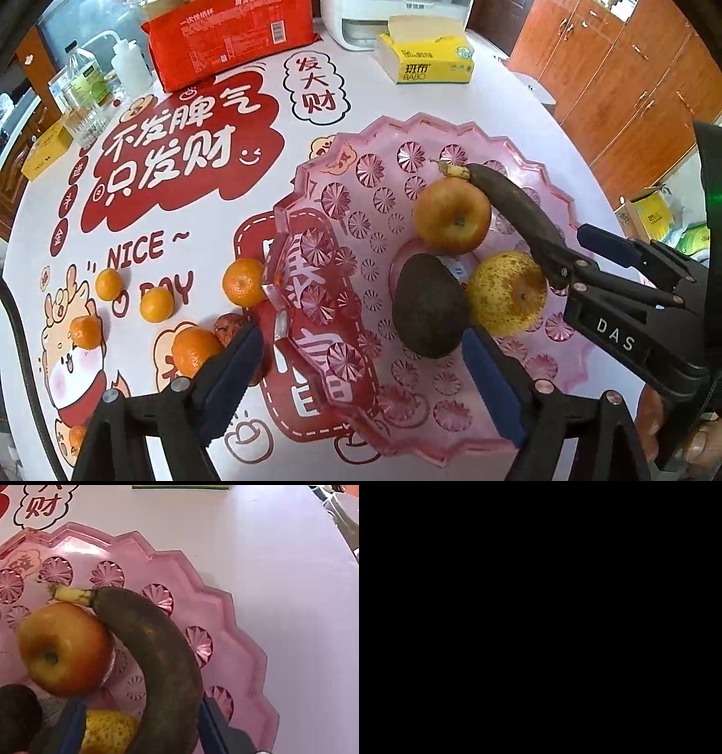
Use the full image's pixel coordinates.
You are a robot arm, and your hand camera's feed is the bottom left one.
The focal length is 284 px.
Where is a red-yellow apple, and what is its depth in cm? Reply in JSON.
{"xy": [63, 649], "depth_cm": 16.3}
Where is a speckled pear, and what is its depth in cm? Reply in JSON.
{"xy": [106, 742], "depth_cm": 13.5}
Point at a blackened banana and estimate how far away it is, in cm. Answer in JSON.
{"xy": [158, 672], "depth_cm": 15.3}
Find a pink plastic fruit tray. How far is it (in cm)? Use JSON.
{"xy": [233, 635], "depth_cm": 16.6}
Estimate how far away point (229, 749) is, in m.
0.081
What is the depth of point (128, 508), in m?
0.318
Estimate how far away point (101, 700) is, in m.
0.204
